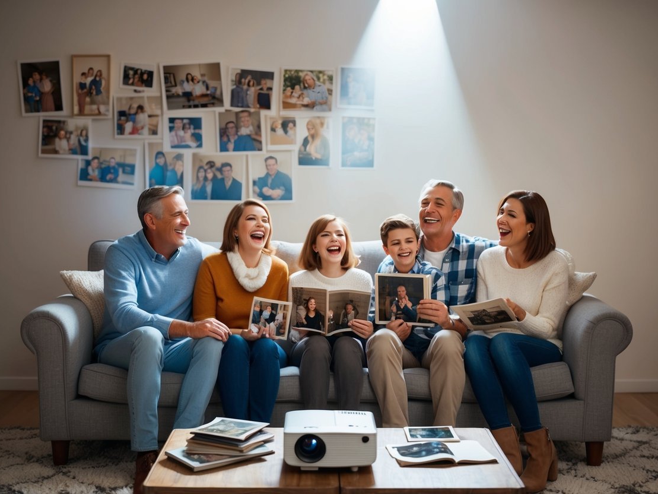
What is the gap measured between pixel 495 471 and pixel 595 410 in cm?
113

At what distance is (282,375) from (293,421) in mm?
862

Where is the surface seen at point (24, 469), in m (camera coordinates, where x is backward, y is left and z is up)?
(-2.59, 1.19, -0.87)

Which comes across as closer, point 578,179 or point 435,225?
point 435,225

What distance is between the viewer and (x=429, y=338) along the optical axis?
113 inches

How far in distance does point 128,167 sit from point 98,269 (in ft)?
2.42

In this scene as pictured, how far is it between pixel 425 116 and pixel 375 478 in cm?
248

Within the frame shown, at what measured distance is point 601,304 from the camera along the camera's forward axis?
9.06 feet

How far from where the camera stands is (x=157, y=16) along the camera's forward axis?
3.66 metres

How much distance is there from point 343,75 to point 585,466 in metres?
2.30

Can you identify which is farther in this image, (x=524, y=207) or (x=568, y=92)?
(x=568, y=92)

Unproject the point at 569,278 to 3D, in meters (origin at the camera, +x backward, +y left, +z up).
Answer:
(-2.93, -1.06, -0.14)

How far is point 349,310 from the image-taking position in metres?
2.75

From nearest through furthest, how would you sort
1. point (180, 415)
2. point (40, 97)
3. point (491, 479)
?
point (491, 479) < point (180, 415) < point (40, 97)

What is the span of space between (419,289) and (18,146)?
7.93ft

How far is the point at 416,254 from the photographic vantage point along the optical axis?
2951mm

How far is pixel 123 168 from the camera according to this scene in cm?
369

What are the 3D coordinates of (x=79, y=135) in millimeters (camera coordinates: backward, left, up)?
(-3677, 1384, 616)

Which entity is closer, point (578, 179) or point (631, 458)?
point (631, 458)

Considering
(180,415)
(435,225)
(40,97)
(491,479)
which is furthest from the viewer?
(40,97)

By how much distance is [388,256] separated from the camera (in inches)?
118

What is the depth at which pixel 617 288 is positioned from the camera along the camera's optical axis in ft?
12.6

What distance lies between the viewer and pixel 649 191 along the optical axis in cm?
380
